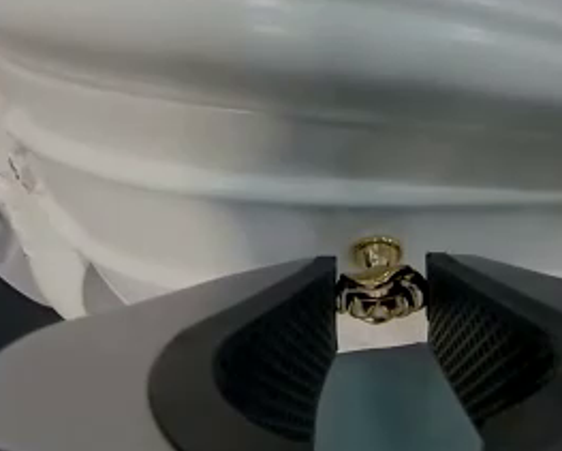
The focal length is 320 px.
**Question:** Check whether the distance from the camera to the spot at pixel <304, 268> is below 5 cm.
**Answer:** no

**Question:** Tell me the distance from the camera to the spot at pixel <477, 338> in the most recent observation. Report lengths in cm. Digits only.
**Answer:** 7.7

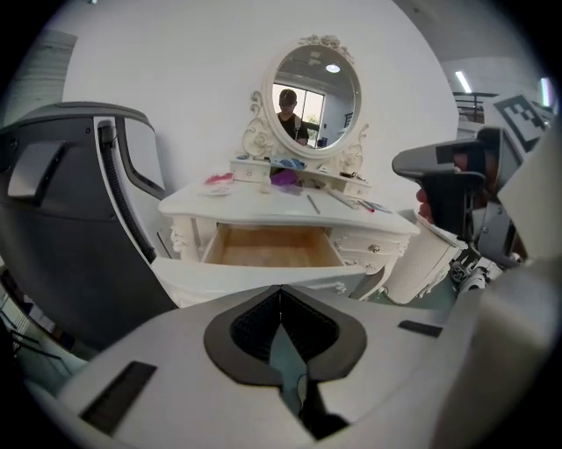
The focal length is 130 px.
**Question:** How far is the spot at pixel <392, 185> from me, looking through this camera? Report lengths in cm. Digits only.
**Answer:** 75.4

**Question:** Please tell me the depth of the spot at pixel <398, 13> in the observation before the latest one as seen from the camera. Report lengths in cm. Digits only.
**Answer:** 4.4

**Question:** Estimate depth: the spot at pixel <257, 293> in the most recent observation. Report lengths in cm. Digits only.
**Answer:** 9.1

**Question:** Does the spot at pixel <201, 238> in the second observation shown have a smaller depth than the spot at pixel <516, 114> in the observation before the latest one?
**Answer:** no

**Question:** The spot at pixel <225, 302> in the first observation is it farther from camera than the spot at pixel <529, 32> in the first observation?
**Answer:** yes

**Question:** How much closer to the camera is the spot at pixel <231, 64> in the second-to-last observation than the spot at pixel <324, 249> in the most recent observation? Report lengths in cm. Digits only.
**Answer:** 31.1

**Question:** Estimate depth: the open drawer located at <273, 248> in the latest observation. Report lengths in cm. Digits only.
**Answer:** 42.2

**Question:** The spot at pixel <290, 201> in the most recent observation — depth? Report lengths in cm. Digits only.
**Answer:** 41.2

